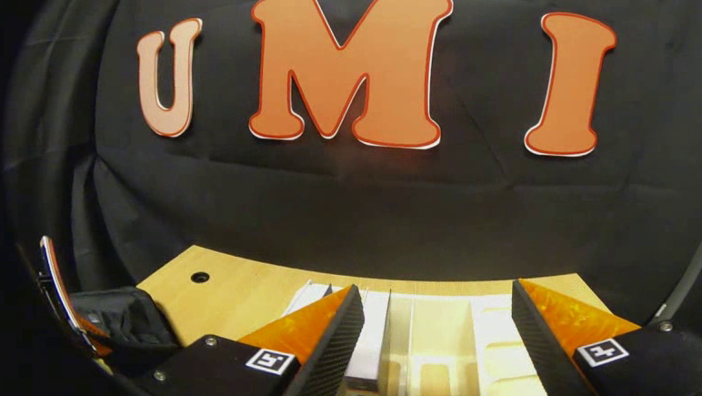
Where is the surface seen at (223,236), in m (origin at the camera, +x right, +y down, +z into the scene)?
(-0.327, 0.116, 0.687)

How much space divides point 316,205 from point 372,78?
296mm

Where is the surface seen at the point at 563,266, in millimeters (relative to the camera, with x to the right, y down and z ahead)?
(467, 200, 528)

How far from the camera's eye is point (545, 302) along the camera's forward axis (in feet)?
0.342

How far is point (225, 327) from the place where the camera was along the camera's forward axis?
0.499 meters

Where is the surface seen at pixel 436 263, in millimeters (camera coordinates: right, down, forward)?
(176, 163, 598)

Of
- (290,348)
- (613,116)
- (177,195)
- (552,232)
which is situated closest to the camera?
(290,348)

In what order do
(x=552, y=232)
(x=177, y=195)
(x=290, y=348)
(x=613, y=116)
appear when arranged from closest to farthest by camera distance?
(x=290, y=348)
(x=613, y=116)
(x=552, y=232)
(x=177, y=195)

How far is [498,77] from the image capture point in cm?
37.2

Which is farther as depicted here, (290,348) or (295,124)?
(295,124)

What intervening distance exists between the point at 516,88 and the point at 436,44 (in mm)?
150

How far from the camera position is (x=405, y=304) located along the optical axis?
0.368 m

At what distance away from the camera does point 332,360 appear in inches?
4.01

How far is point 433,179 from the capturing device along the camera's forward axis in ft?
1.612

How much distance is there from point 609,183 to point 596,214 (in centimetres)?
8.2

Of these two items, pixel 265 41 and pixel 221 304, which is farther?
pixel 221 304

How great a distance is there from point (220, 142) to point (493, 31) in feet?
1.849

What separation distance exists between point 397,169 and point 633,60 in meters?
0.510

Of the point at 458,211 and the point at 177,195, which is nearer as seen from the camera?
the point at 458,211

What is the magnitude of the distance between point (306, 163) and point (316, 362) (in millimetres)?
474

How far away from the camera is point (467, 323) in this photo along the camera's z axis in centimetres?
33.8

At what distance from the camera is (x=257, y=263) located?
738 mm

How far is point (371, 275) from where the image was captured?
2.172 ft
